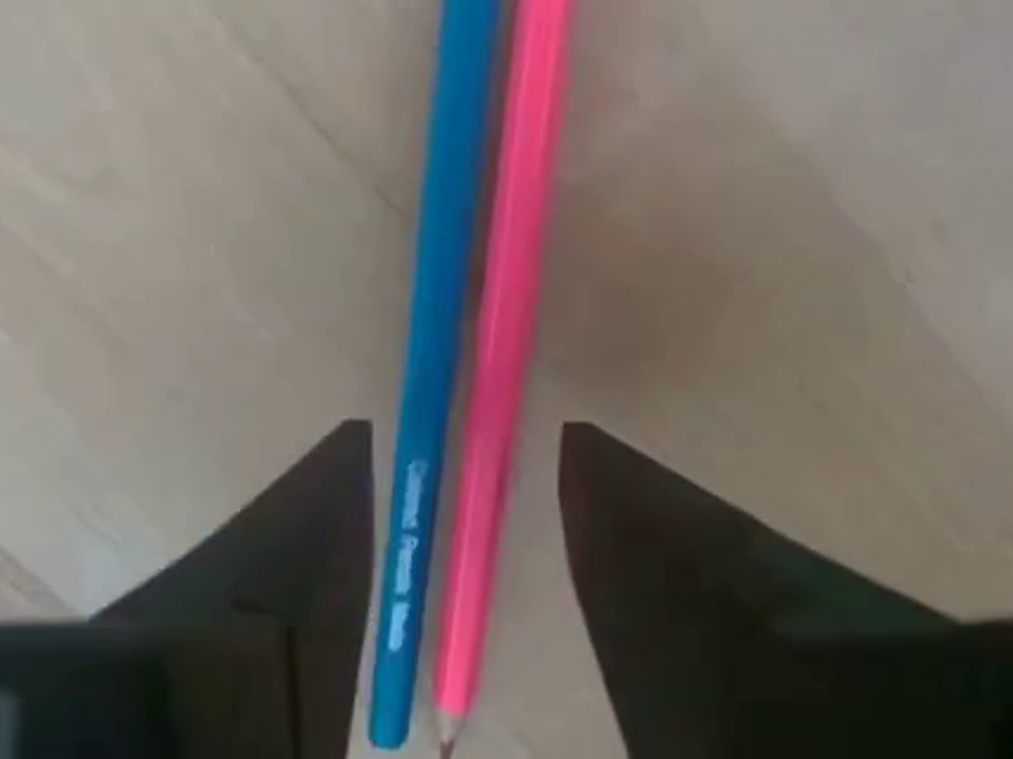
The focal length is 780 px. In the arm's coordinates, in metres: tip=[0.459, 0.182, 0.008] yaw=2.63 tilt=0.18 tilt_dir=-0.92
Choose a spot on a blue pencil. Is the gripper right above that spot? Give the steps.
Blue pencil: at (441, 286)
Going straight down, the gripper lands at: (480, 465)
Error right in the picture: about -0.005 m
Error up in the picture: about 0.026 m
Picture right, in the arm's axes = (cos(yaw), sin(yaw)) = (cos(2.63), sin(2.63)) = (-0.872, 0.490)
Picture up, in the arm's axes = (-sin(yaw), cos(yaw)) = (-0.490, -0.872)
Move = error right * picture right + error up * picture up = -0.005 * (-0.872, 0.490) + 0.026 * (-0.490, -0.872) = (-0.008, -0.025) m
Target = tip + move = (0.459, 0.182) + (-0.008, -0.025) = (0.451, 0.157) m
Distance to move = sqrt((-0.008)^2 + (-0.025)^2) = 0.026 m
Lined up (within 0.02 m)? 0.026 >= 0.02, so no
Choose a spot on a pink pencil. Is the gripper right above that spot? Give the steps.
Pink pencil: at (524, 286)
Going straight down, the gripper lands at: (480, 465)
Error right in the picture: about 0.005 m
Error up in the picture: about 0.026 m
Picture right, in the arm's axes = (cos(yaw), sin(yaw)) = (cos(2.63), sin(2.63)) = (-0.872, 0.490)
Picture up, in the arm's axes = (-sin(yaw), cos(yaw)) = (-0.490, -0.872)
Move = error right * picture right + error up * picture up = 0.005 * (-0.872, 0.490) + 0.026 * (-0.490, -0.872) = (-0.017, -0.020) m
Target = tip + move = (0.459, 0.182) + (-0.017, -0.020) = (0.442, 0.162) m
Distance to move = sqrt((-0.017)^2 + (-0.020)^2) = 0.026 m
Lined up (within 0.02 m)? 0.026 >= 0.02, so no
